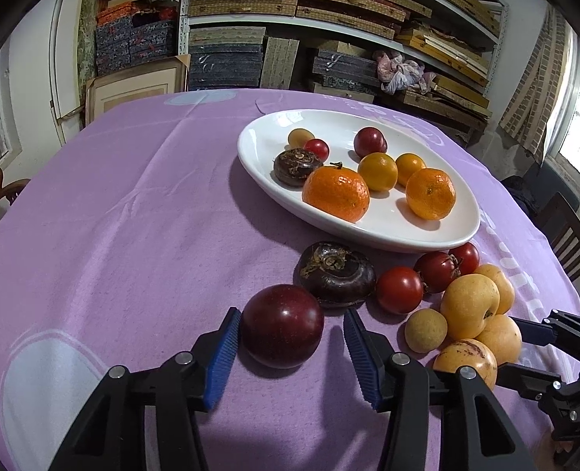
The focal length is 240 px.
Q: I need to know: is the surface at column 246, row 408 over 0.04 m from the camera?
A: Yep
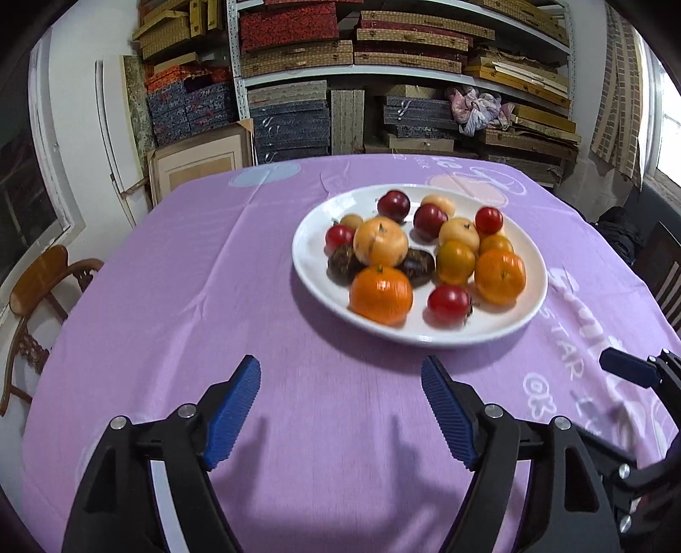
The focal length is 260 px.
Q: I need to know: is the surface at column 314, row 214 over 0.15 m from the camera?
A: Yep
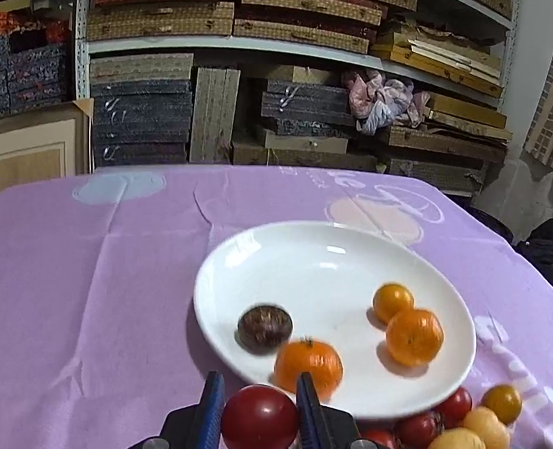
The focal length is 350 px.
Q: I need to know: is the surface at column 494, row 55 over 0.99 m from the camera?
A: Yep
